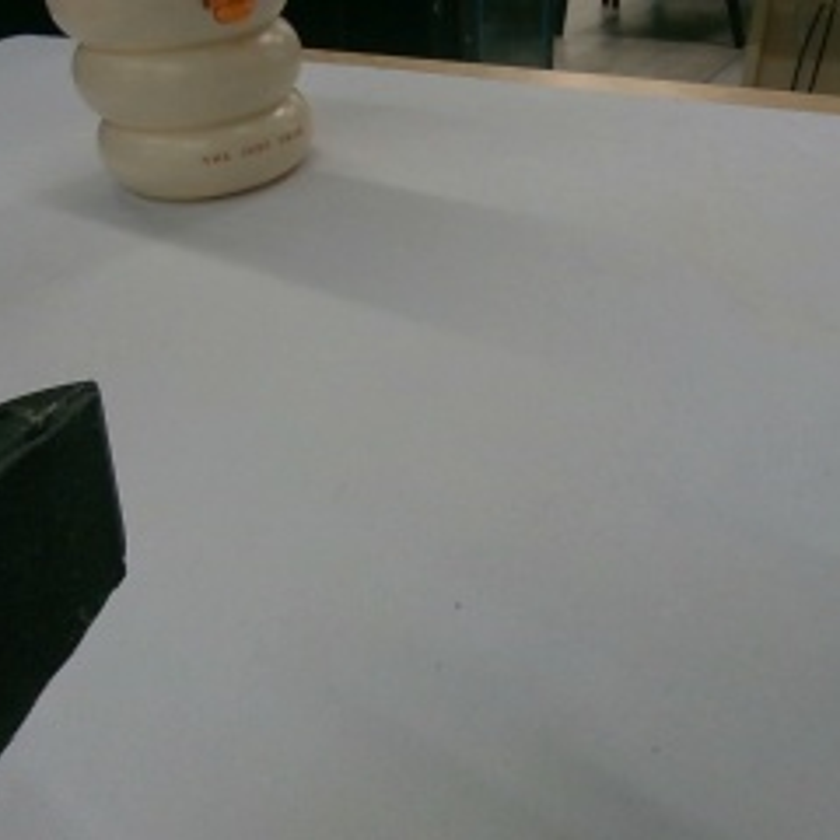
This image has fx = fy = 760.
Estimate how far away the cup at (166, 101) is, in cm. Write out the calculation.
True size ≈ 9.7 cm
Opposite edges: (85, 101), (306, 101)
Size in pixels = 306 - 85 = 221 px
Depth = focal length · true size / size in pixels = 760 · 9.7 / 221 = 33.4 cm
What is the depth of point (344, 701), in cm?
14.8
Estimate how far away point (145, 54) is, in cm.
31.3
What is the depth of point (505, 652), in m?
0.155
